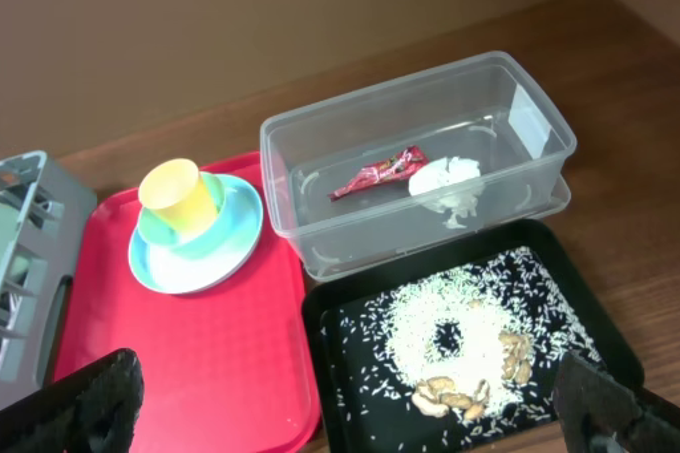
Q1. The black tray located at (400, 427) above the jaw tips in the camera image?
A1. No.

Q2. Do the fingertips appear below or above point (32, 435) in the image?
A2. Above.

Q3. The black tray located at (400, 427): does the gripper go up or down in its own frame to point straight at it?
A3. Down.

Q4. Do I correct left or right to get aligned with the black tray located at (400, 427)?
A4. Right.

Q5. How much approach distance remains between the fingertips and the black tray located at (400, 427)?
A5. Around 20.5 centimetres.

